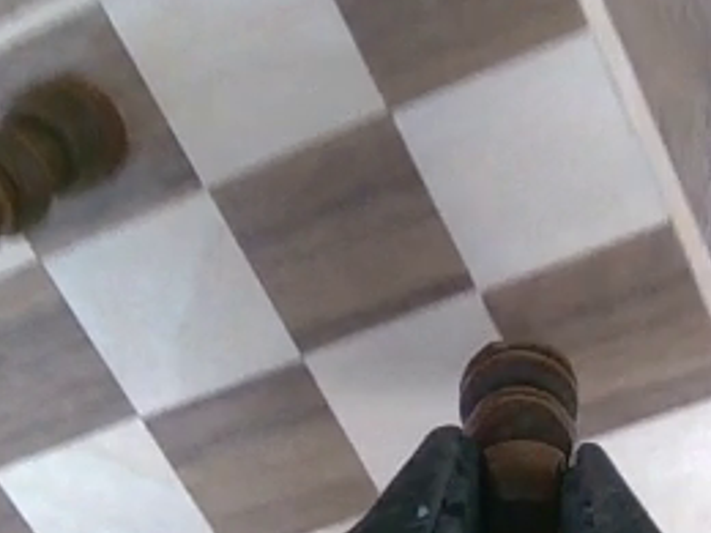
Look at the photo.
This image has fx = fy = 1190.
i need the depth for the spot at pixel x=244, y=504
Measure in centimetres.
=> ~20.2 cm.
What distance is the spot at pixel x=162, y=408 from the camera at, in centimetres?
=> ~19.8 cm.
distance from camera to the spot at pixel x=334, y=170, in centimetres?
=> ~17.5 cm.
How far does the spot at pixel x=304, y=239 lie from the point of view of this shot, in centimetres?
=> ~18.0 cm.
What distance is the spot at pixel x=6, y=269 from the camera at, in centimetres?
=> ~19.4 cm.
